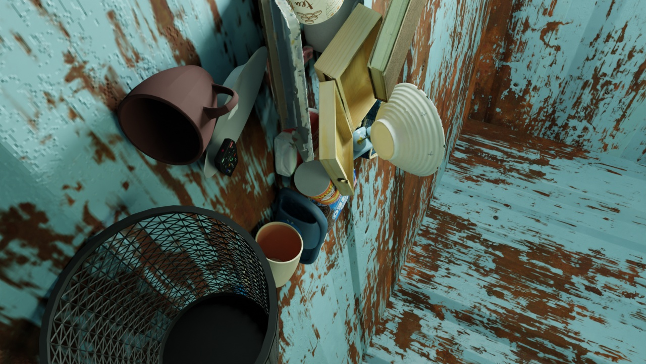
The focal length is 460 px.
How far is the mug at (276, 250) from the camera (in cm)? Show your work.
Opposite edges: (264, 224), (288, 280)
True size parallel to the image plane ≈ 10.7 cm
Size in the image = sqrt((288 - 264)^2 + (280 - 224)^2) = 61 px
Depth = focal length * true size / size in the image = 460 * 10.7 / 61 = 80.7 cm
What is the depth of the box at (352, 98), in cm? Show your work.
Opposite edges: (358, 3), (343, 194)
True size parallel to the image plane ≈ 32.7 cm
Size in the image = sqrt((358 - 343)^2 + (194 - 3)^2) = 192 px
Depth = focal length * true size / size in the image = 460 * 32.7 / 192 = 78.3 cm
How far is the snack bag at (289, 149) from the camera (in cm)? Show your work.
Opposite edges: (318, 115), (274, 163)
True size parallel to the image plane ≈ 11.3 cm
Size in the image = sqrt((318 - 274)^2 + (163 - 115)^2) = 65 px
Depth = focal length * true size / size in the image = 460 * 11.3 / 65 = 80.0 cm
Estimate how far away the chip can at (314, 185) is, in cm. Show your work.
Opposite edges: (302, 163), (329, 204)
True size parallel to the image plane ≈ 9.4 cm
Size in the image = sqrt((329 - 302)^2 + (204 - 163)^2) = 49 px
Depth = focal length * true size / size in the image = 460 * 9.4 / 49 = 88.2 cm
